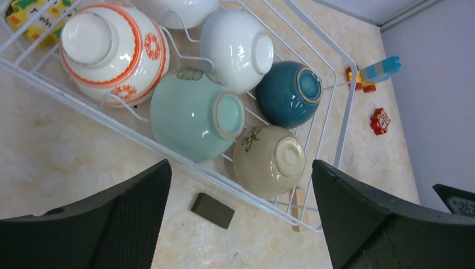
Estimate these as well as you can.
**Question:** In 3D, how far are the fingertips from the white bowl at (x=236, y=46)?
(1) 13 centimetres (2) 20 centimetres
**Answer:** (2)

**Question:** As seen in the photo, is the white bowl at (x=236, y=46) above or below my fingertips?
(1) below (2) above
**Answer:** (2)

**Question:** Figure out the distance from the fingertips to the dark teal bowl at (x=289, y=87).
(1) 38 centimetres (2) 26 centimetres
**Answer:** (2)

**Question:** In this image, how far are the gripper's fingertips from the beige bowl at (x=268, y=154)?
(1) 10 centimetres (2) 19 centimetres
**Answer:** (2)

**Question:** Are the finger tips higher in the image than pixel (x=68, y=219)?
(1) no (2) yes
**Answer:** (2)

